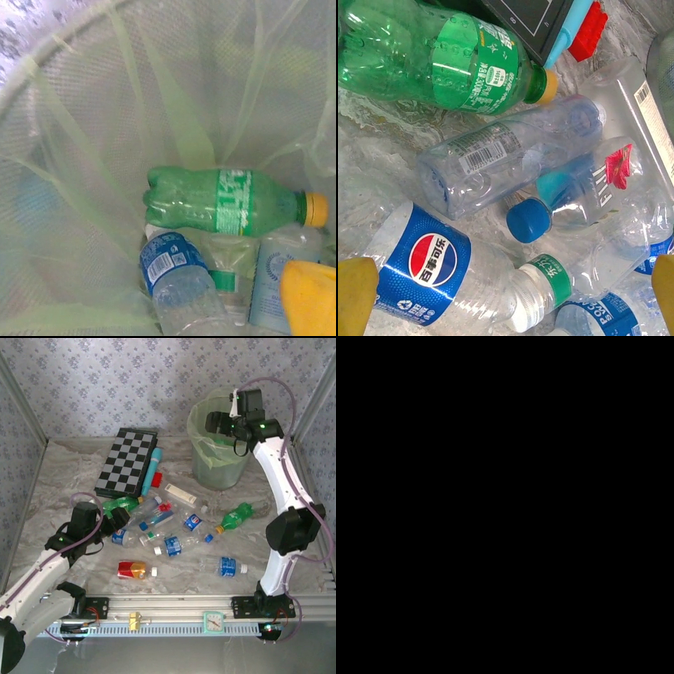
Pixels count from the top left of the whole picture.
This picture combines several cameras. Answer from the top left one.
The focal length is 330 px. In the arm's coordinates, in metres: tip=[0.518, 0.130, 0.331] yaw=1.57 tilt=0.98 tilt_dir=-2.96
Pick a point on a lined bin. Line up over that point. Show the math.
Lined bin: pixel (32, 164)
Going straight down, the gripper lands at: (204, 318)
Offset right in the image ~ -0.074 m
Offset up in the image ~ 0.074 m
Image right, in the arm's axes = (cos(yaw), sin(yaw)) = (cos(1.57), sin(1.57)) = (0.001, 1.000)
Image up, in the arm's axes = (-sin(yaw), cos(yaw)) = (-1.000, 0.001)
Move = offset right * image right + offset up * image up = -0.074 * (0.001, 1.000) + 0.074 * (-1.000, 0.001) = (-0.074, -0.074) m
Target = tip + move = (0.518, 0.130) + (-0.074, -0.074) = (0.444, 0.056) m
Distance to move = sqrt((-0.074)**2 + (-0.074)**2) = 0.105 m
Lined up before the move (within 0.02 m)? 0.105 >= 0.02, so no
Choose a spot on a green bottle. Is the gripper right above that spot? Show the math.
Green bottle: pixel (223, 202)
Going straight down, the gripper lands at: (204, 318)
Offset right in the image ~ 0.030 m
Offset up in the image ~ 0.088 m
Image right, in the arm's axes = (cos(yaw), sin(yaw)) = (cos(1.57), sin(1.57)) = (0.001, 1.000)
Image up, in the arm's axes = (-sin(yaw), cos(yaw)) = (-1.000, 0.001)
Move = offset right * image right + offset up * image up = 0.030 * (0.001, 1.000) + 0.088 * (-1.000, 0.001) = (-0.088, 0.030) m
Target = tip + move = (0.518, 0.130) + (-0.088, 0.030) = (0.430, 0.160) m
Distance to move = sqrt((-0.088)**2 + 0.030**2) = 0.093 m
Lined up (within 0.02 m)? 0.093 >= 0.02, so no
